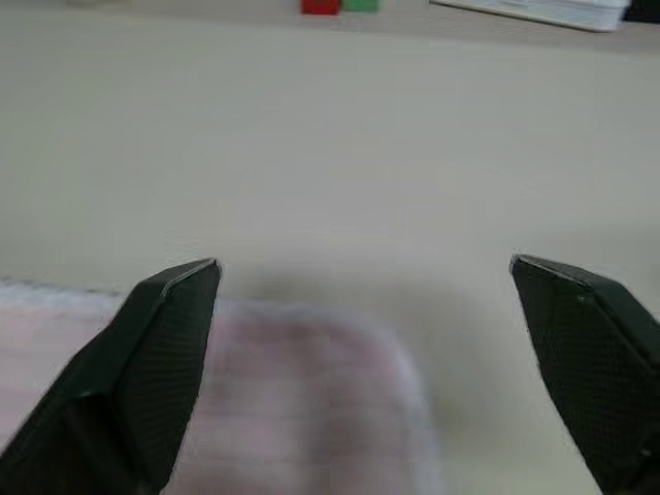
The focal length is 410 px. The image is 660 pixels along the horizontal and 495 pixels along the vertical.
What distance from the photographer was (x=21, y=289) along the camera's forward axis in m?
0.158

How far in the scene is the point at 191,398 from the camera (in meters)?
0.078

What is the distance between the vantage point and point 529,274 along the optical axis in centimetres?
9.2

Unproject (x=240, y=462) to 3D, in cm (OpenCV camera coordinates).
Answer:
(-2.4, 6.3, 11.7)

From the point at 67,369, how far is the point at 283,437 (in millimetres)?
79

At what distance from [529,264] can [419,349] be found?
61 mm

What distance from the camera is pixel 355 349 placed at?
144mm

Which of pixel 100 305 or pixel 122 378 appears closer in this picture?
pixel 122 378

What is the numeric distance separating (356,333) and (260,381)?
3.8 cm

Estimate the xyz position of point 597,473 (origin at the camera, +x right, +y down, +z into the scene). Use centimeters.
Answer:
(4.6, 3.8, 6.7)

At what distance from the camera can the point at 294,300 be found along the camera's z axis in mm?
157

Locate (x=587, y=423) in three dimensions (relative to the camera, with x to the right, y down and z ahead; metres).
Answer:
(0.046, 0.031, 0.071)

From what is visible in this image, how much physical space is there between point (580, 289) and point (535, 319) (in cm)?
1.7

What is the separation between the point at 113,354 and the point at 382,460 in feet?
0.291

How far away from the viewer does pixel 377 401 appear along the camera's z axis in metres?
0.131

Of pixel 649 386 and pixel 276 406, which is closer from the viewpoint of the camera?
pixel 649 386

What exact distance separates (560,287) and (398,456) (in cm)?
7.1

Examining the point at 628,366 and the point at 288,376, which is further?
the point at 288,376

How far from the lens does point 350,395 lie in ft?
0.436

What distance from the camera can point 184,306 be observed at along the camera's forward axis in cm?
7.8

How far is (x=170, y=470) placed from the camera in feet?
0.227
